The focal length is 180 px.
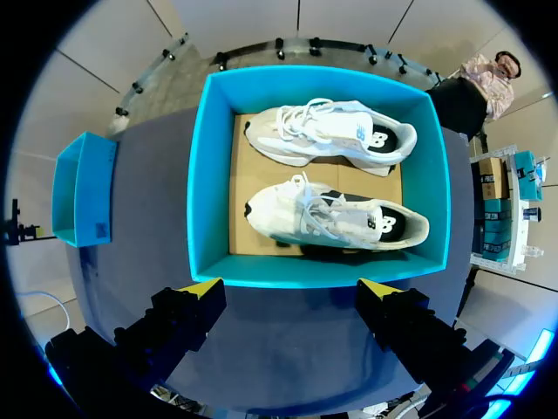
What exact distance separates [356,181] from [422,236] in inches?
6.53

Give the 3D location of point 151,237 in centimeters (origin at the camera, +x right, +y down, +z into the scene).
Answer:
(-33.3, 5.5, 34.1)

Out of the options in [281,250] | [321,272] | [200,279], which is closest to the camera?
[200,279]

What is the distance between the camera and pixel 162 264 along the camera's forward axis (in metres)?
0.342

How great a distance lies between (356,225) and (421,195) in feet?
0.520

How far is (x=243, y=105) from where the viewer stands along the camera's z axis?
0.298 meters

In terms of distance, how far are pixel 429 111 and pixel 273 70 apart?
10.46 inches

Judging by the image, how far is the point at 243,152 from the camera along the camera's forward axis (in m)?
0.334

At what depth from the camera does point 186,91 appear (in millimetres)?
1115

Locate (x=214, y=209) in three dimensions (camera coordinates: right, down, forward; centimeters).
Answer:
(-11.9, -0.7, 26.6)

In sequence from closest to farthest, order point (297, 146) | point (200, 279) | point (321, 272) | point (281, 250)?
point (200, 279) < point (321, 272) < point (297, 146) < point (281, 250)

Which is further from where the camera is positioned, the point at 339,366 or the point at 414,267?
the point at 339,366

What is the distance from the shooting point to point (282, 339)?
0.344 meters

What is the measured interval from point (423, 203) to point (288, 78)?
31.0cm

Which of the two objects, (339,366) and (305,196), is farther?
(339,366)

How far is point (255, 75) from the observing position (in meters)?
0.213

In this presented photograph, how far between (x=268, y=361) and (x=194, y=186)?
427 millimetres

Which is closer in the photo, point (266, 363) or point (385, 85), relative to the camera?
point (385, 85)

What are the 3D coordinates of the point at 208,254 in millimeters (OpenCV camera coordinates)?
(-120, 58, 245)

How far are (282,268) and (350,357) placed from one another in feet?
1.115

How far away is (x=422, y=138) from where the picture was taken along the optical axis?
25.0cm

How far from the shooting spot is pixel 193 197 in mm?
202

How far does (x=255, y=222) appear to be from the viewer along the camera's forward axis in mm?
281
